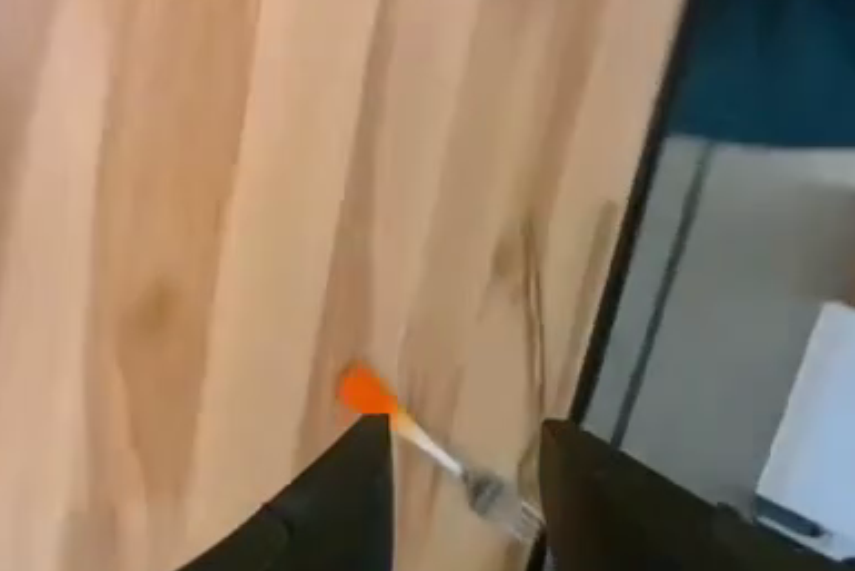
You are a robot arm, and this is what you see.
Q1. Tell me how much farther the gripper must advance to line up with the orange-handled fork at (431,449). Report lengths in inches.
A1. 7.9in more.

